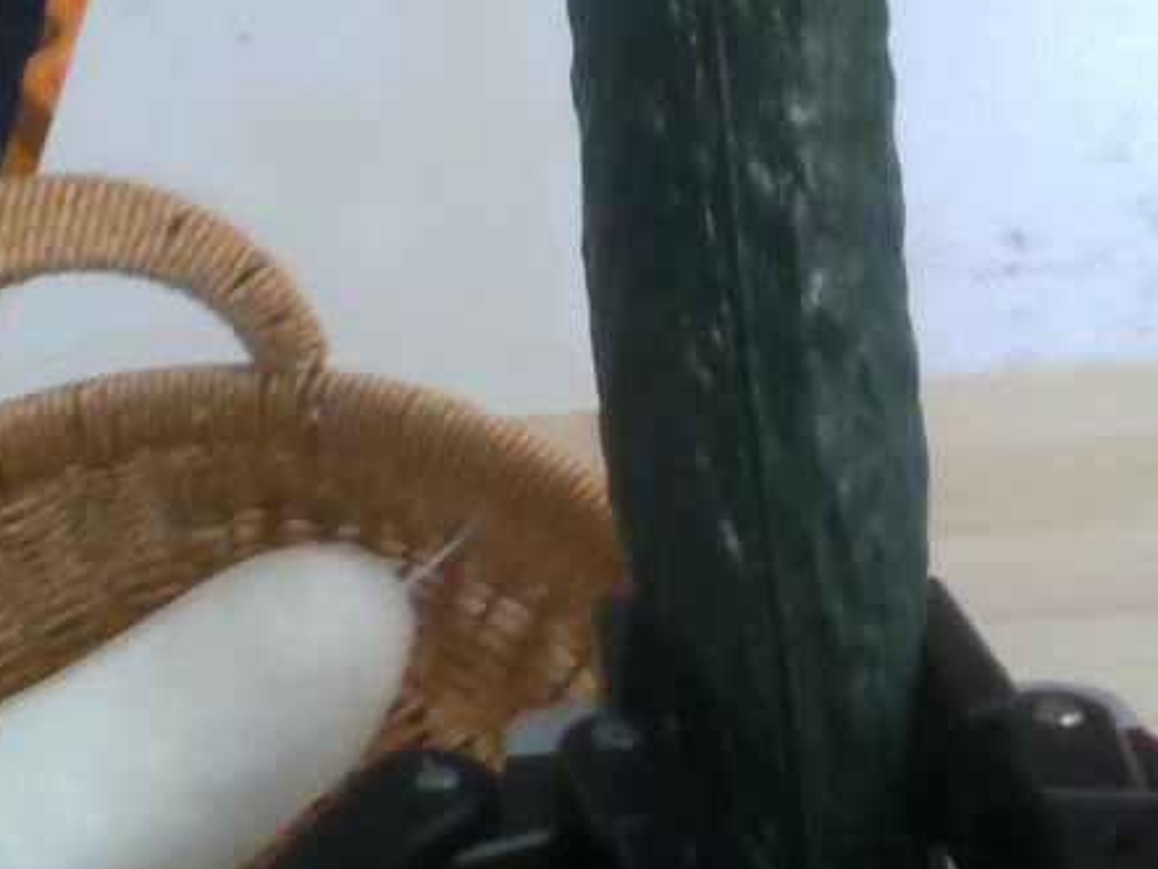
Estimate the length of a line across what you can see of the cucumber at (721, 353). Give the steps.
Actual size: about 3.0 cm
Opposite edges: (596, 363), (913, 340)
Apparent size = sqrt((913 - 596)^2 + (363 - 340)^2) = 318 px
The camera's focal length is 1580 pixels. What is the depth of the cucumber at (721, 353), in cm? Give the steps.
Depth = focal length * actual size / apparent size = 1580 * 3.0 / 318 = 14.9 cm
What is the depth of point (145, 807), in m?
0.325
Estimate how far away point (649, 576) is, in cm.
15.6
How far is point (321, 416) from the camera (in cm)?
36.4
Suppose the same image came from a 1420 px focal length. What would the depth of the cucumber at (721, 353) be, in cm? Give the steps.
Depth = focal length * actual size / apparent size = 1420 * 3.0 / 318 = 13.4 cm
